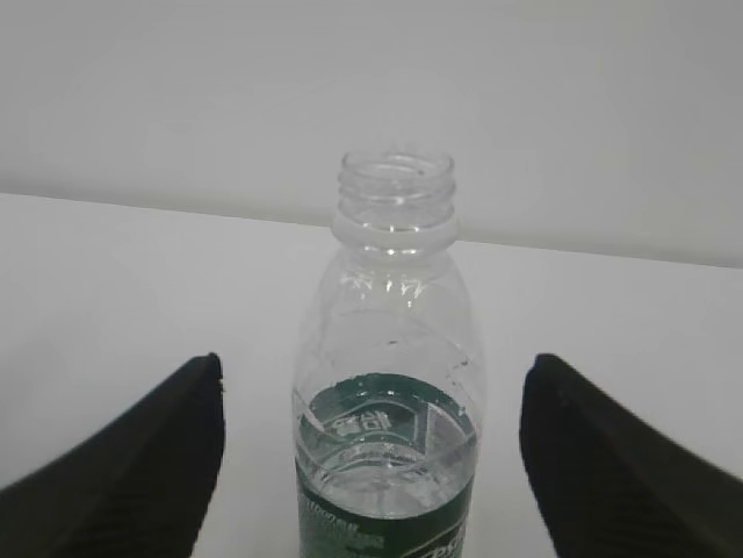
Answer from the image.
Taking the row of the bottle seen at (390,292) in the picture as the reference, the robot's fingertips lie below it.
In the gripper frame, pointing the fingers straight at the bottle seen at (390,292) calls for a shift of 0.8 inches right and 4.4 inches down.
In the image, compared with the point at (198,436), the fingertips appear higher.
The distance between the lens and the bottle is 15.5 inches.
